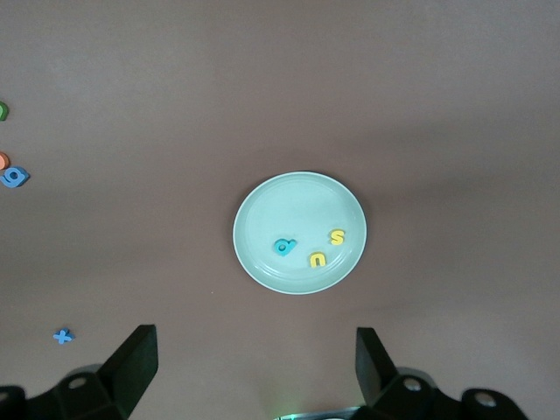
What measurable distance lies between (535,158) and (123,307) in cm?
68.9

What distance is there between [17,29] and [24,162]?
0.567 ft

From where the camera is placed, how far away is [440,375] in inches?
25.16

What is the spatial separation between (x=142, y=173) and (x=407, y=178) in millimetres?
390

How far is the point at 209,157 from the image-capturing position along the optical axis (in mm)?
485

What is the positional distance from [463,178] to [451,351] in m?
0.330

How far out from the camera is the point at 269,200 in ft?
1.653

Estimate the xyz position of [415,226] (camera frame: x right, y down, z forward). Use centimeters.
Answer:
(20.8, 2.3, 52.9)

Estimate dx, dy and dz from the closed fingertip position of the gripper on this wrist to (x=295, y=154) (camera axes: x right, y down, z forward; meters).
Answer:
(0.030, -0.141, 0.323)

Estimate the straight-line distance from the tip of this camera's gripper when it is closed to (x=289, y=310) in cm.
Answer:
42.8

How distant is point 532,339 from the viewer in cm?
61.3

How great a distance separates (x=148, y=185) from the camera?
0.497 meters

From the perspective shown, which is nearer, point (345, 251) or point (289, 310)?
point (345, 251)

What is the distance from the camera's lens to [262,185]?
18.72 inches

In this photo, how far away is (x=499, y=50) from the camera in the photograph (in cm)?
44.6

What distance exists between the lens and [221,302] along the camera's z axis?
0.569m

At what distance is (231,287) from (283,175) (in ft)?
0.703

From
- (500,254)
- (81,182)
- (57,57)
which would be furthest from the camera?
(500,254)

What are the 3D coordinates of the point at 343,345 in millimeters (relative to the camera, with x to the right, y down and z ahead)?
(110, 241, 607)

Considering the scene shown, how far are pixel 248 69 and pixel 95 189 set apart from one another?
0.283 meters

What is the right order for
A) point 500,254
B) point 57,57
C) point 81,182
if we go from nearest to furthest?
1. point 57,57
2. point 81,182
3. point 500,254

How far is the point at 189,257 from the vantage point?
53.8cm

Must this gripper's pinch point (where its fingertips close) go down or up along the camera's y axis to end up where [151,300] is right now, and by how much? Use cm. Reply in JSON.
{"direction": "down", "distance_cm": 9.0}

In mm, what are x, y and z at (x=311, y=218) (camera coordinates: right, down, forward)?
(45, 11, 517)

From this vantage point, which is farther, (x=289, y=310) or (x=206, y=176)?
(x=289, y=310)

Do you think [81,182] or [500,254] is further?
[500,254]

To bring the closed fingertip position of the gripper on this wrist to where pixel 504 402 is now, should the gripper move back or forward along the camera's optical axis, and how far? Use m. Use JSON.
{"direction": "back", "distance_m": 0.070}
